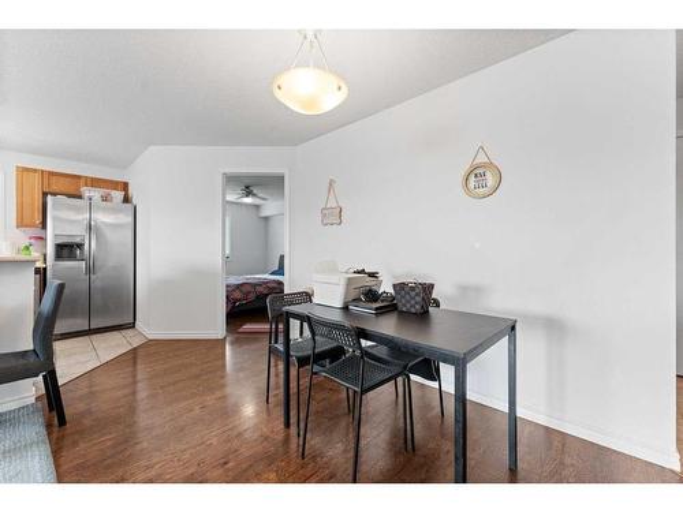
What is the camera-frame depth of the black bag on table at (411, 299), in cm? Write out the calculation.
Edge pixels: (393, 293), (433, 293)
Actual size across the line of sight ≈ 23.4 cm
Size in pixels = 433 - 393 = 40 px
Focal length ≈ 310 px
Depth = focal length × actual size / size in pixels = 310 × 23.4 / 40 = 181.3 cm
